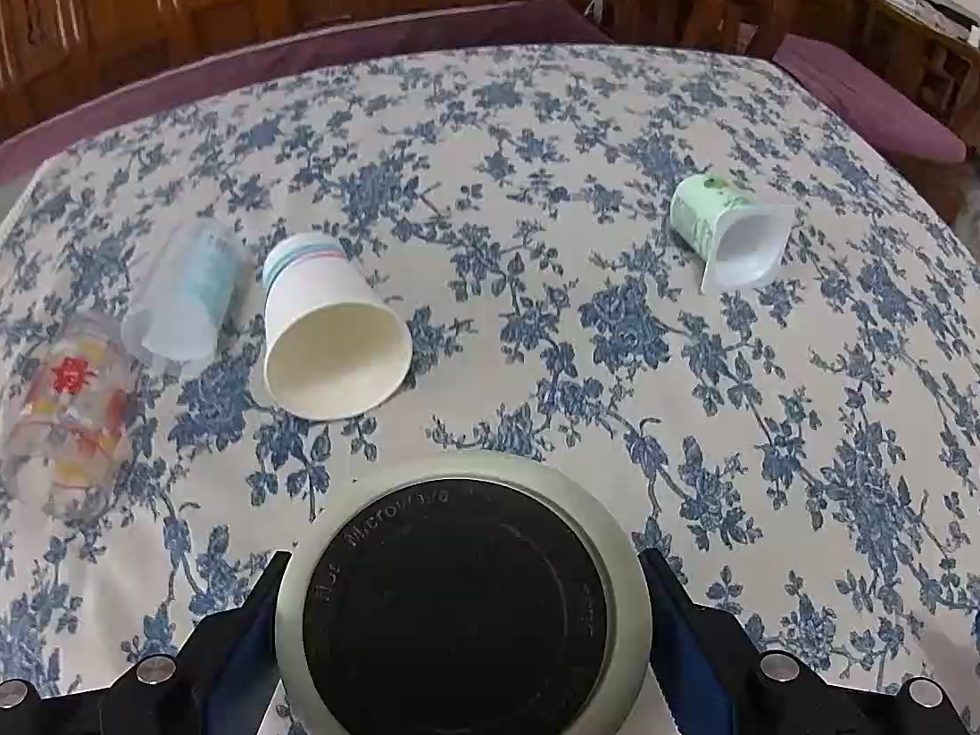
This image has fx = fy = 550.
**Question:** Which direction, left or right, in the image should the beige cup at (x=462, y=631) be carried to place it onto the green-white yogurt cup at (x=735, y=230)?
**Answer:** right

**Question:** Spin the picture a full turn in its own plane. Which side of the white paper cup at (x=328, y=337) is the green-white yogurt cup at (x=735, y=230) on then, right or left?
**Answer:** right

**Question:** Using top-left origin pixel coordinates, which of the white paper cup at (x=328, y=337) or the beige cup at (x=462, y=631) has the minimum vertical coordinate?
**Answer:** the white paper cup

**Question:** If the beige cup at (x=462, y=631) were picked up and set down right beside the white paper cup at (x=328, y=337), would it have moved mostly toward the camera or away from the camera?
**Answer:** away from the camera

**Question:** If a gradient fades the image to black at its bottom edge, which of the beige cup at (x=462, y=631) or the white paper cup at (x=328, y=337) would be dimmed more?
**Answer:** the beige cup

